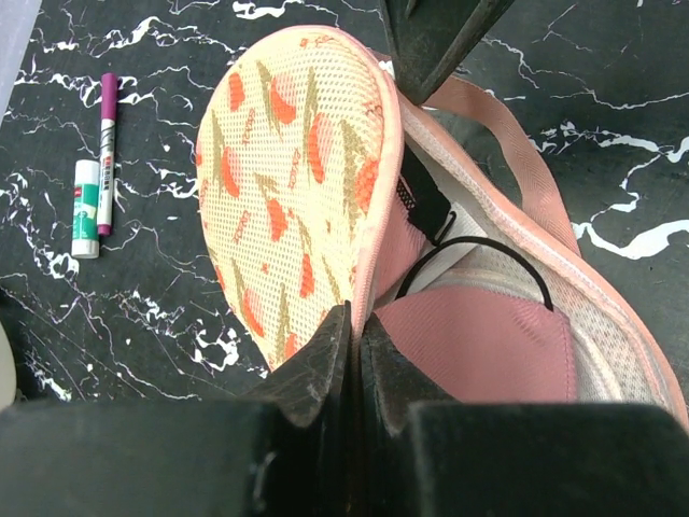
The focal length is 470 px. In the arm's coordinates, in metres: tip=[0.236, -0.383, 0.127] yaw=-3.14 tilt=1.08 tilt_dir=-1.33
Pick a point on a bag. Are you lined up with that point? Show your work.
Bag: at (441, 241)
Going straight down, the gripper lands at: (447, 327)
Offset right in the image ≈ 0.009 m
Offset up in the image ≈ 0.039 m
Image right, in the arm's axes = (cos(yaw), sin(yaw)) = (cos(-3.14), sin(-3.14)) = (-1.000, -0.002)
Image up, in the arm's axes = (-sin(yaw), cos(yaw)) = (0.002, -1.000)
Move = offset right × image right + offset up × image up = 0.009 × (-1.000, -0.002) + 0.039 × (0.002, -1.000) = (-0.009, -0.039) m
Target = tip + move = (0.236, -0.383) + (-0.009, -0.039) = (0.227, -0.422) m
Length of the move = √((-0.009)² + (-0.039)²) = 0.040 m
Lined up (within 0.02 m)? 0.040 ≥ 0.02, so no
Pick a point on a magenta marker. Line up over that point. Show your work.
Magenta marker: at (109, 80)
Going straight down, the gripper lands at: (447, 327)
Offset right in the image ≈ -0.287 m
Offset up in the image ≈ 0.212 m
Image right, in the arm's axes = (cos(yaw), sin(yaw)) = (cos(-3.14), sin(-3.14)) = (-1.000, -0.002)
Image up, in the arm's axes = (-sin(yaw), cos(yaw)) = (0.002, -1.000)
Move = offset right × image right + offset up × image up = -0.287 × (-1.000, -0.002) + 0.212 × (0.002, -1.000) = (0.287, -0.211) m
Target = tip + move = (0.236, -0.383) + (0.287, -0.211) = (0.523, -0.594) m
Length of the move = √(0.287² + (-0.211)²) = 0.356 m
Lined up before the move (within 0.02 m)? 0.356 ≥ 0.02, so no
